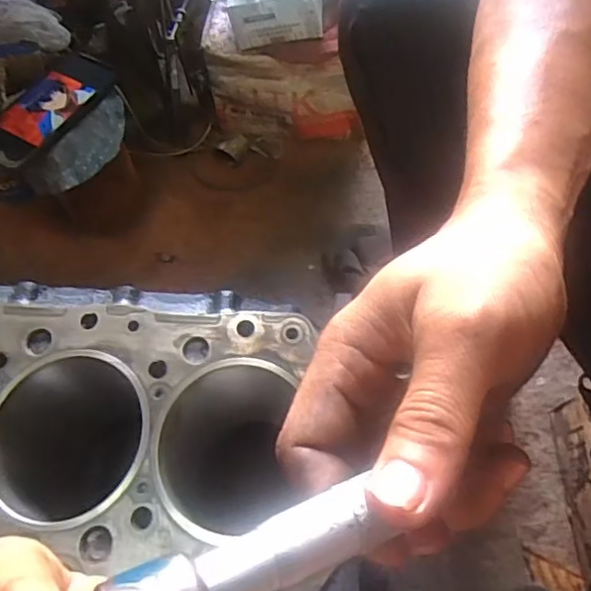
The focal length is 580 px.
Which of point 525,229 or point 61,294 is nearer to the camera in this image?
point 525,229

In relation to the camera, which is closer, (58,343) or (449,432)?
(449,432)

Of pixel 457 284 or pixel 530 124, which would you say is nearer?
pixel 457 284

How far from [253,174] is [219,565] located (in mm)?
700

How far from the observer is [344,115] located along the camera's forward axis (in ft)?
2.544

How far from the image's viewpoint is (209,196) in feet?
2.578

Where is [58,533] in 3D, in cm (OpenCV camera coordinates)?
(-13.3, 13.0, 34.3)

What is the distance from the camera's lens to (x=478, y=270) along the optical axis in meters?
0.192

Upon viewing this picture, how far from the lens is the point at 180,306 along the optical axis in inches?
16.16

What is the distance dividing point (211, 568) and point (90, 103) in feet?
1.861

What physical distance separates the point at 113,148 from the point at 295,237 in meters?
0.269

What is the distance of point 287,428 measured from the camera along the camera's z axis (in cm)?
20.2

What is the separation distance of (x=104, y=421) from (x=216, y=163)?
16.61 inches

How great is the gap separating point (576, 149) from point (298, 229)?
0.544 metres

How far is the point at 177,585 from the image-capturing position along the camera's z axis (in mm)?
146

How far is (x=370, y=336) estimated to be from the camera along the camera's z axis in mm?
200

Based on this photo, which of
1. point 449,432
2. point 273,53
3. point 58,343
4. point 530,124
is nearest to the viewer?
point 449,432

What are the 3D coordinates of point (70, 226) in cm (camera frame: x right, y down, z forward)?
(-31.0, -9.7, 77.6)

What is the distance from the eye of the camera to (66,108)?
593 mm

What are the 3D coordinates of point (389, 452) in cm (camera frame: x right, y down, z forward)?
(2.6, 4.2, 17.2)

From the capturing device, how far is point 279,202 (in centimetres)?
79.1

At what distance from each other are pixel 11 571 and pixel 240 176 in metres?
0.704

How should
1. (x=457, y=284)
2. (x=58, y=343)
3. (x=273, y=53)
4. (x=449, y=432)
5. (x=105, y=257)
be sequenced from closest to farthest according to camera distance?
(x=449, y=432) < (x=457, y=284) < (x=58, y=343) < (x=273, y=53) < (x=105, y=257)
